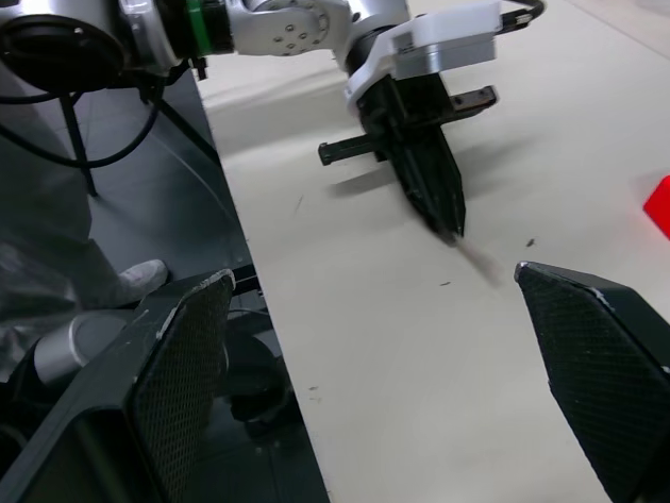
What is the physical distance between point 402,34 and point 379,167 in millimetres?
118

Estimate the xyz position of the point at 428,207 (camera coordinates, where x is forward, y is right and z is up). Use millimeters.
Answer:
(257, 57, 27)

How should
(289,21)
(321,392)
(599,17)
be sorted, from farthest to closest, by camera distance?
(599,17), (289,21), (321,392)

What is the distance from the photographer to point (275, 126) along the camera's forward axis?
1.183ft

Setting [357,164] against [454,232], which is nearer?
[454,232]

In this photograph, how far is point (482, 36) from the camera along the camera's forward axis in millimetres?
190

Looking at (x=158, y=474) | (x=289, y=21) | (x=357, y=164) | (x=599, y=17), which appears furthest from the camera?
(x=599, y=17)

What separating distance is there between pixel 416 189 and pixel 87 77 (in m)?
0.212

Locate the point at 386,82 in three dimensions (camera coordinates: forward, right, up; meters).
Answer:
(0.250, 0.031, 0.102)

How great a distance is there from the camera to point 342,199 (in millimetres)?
298

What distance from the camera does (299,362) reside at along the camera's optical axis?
225mm

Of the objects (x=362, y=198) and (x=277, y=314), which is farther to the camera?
(x=362, y=198)

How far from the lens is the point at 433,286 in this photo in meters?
0.246

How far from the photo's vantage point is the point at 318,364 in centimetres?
22.4

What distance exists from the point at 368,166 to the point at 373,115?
5.9 cm

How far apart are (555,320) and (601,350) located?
0.016m

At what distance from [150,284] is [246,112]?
94.3 cm

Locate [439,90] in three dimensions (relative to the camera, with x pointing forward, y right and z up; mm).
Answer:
(256, 65, 99)

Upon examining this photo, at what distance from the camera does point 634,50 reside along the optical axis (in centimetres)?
38.5

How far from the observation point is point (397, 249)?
265 mm

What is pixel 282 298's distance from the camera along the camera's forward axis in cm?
25.1

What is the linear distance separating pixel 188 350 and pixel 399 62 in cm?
19.3

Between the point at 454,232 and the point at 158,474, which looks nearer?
the point at 158,474
